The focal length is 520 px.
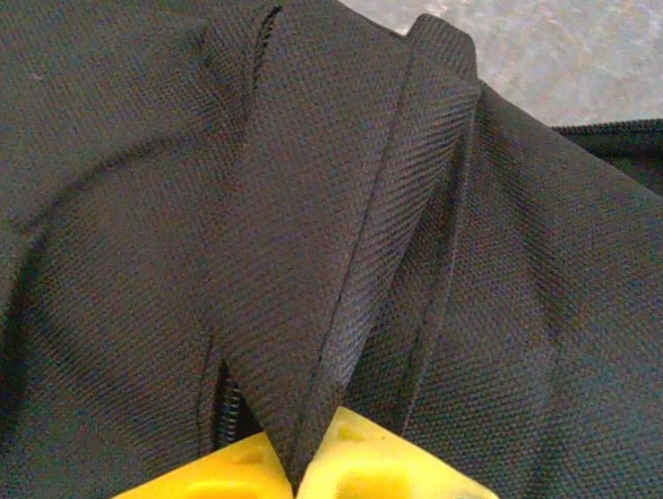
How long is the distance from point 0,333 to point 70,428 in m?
0.03

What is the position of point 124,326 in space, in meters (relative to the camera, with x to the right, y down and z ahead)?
(-0.050, 0.019, 0.121)

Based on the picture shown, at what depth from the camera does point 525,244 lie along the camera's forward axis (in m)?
0.12

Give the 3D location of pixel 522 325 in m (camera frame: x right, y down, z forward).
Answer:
(0.041, 0.017, 0.116)

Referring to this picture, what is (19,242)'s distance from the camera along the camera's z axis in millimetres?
123

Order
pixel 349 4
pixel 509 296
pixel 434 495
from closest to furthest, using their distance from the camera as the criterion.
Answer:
pixel 434 495, pixel 509 296, pixel 349 4

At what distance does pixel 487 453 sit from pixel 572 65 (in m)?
0.33

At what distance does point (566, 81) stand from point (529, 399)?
309 millimetres

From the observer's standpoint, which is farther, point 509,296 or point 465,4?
point 465,4

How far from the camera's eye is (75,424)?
0.416 feet

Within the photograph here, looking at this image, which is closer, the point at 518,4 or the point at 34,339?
the point at 34,339

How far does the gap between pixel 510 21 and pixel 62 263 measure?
1.090 feet

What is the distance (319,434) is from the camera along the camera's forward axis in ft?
0.26

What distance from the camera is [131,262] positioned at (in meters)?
0.12

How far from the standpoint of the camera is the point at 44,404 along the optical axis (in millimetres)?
128

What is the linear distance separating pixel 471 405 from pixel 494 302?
2.3 centimetres

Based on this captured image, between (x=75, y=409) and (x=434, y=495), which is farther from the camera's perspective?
(x=75, y=409)

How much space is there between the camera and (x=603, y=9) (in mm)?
373

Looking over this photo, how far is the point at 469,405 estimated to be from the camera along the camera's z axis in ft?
0.37

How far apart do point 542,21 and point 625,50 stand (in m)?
0.07

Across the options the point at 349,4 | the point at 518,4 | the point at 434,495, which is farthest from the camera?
the point at 518,4

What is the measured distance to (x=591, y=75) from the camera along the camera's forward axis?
366mm

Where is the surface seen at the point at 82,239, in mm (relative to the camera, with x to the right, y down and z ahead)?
(-62, -2, 124)
